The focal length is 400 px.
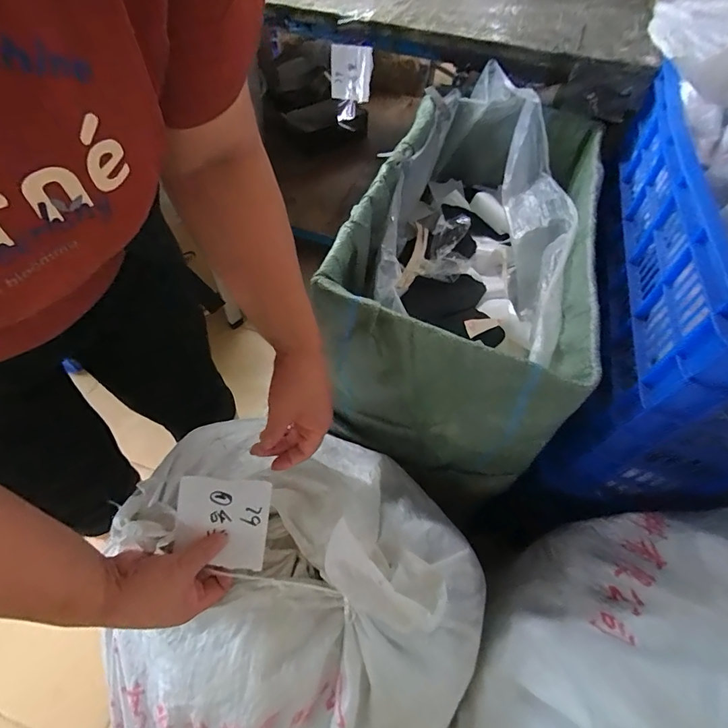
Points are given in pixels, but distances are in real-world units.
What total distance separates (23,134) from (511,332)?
1.986 feet

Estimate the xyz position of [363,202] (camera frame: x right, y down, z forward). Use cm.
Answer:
(-0.1, -24.1, 60.2)

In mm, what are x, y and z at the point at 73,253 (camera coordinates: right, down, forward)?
(-176, -67, 244)

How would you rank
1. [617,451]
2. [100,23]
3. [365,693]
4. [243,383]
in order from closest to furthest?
[100,23] → [365,693] → [617,451] → [243,383]

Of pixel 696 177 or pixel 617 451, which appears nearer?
pixel 696 177

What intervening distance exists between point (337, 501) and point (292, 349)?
18.1cm

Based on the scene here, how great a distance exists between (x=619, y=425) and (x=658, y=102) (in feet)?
1.698

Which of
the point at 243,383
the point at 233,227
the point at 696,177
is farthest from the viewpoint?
the point at 243,383

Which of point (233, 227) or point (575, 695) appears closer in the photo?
point (233, 227)

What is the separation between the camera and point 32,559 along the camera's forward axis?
28.3 cm

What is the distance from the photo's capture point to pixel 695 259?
431mm

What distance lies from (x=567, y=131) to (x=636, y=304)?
0.477m

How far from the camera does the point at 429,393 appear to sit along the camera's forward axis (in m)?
0.524

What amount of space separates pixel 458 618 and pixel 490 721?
19.7 centimetres

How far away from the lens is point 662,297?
19.65 inches

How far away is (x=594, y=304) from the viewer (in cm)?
50.2

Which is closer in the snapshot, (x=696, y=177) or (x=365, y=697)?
(x=365, y=697)

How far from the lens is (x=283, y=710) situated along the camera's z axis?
40.9cm

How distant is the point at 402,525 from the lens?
0.504 m

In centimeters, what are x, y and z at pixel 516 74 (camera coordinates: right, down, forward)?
(29.4, -55.7, 77.7)

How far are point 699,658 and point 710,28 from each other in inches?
26.71

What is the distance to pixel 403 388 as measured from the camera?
1.752ft

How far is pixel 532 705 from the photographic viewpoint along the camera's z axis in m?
0.482
